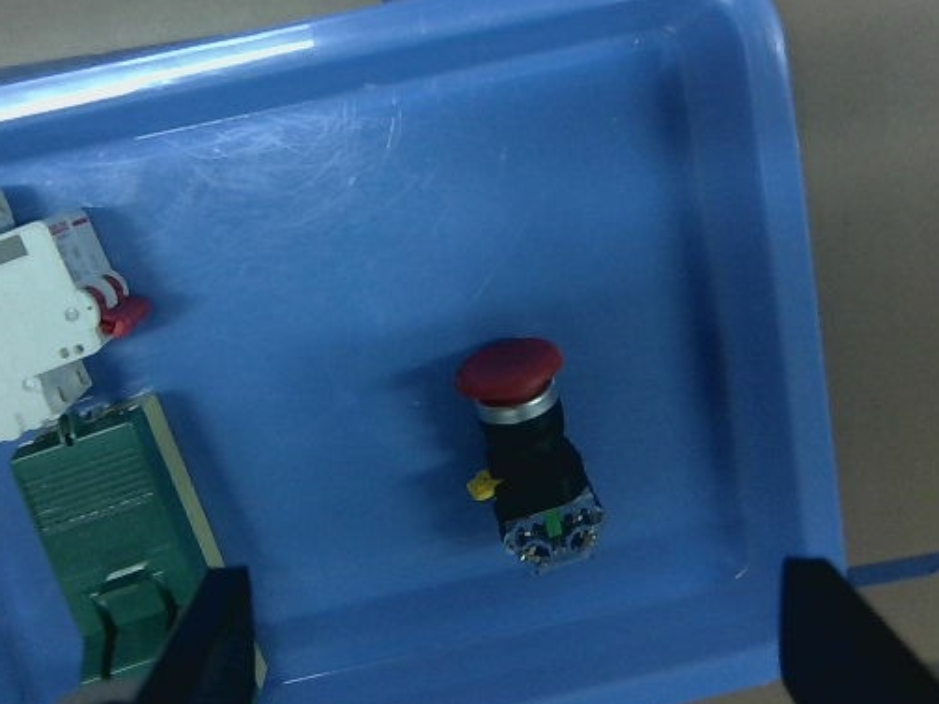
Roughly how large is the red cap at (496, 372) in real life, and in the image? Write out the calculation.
Physical size ≈ 3.4 cm
Endpoints: (458, 372), (555, 372)
Apparent size = 555 − 458 = 97 px
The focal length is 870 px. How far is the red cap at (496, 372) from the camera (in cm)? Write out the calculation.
Depth = focal length × physical size ÷ apparent size = 870 × 3.4 ÷ 97 = 30.5 cm
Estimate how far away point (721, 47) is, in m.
0.280
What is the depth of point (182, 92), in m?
0.271
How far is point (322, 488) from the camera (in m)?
0.326
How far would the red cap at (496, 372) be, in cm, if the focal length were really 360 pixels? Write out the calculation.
Depth = focal length × physical size ÷ apparent size = 360 × 3.4 ÷ 97 = 12.6 cm
